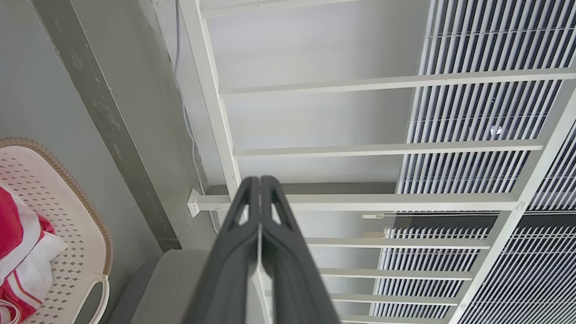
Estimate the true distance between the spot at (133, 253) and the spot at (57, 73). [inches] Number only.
18.6
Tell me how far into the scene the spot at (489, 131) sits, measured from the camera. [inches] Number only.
33.1
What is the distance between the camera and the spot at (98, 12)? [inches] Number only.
22.0
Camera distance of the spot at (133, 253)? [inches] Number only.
29.7
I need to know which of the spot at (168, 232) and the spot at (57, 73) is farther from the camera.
spot at (168, 232)
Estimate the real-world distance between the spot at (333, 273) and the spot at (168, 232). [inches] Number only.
26.8
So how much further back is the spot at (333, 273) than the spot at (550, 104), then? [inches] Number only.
16.9
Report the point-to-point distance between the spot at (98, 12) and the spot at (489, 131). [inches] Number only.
37.6
